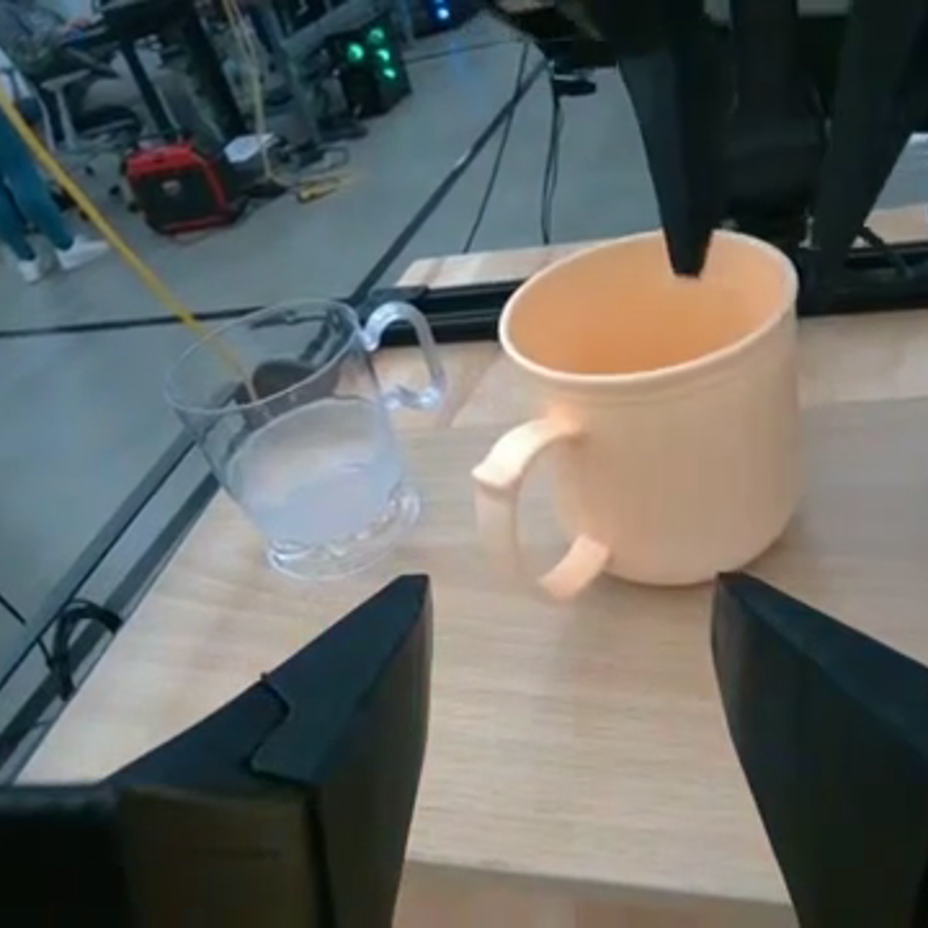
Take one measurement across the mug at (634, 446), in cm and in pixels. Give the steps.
Real size ≈ 11.2 cm
Opposite edges: (634, 235), (634, 581)
Size in the image = 581 - 235 = 346 px
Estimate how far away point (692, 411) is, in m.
0.218
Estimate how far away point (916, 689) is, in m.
0.072
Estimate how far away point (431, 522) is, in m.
0.328
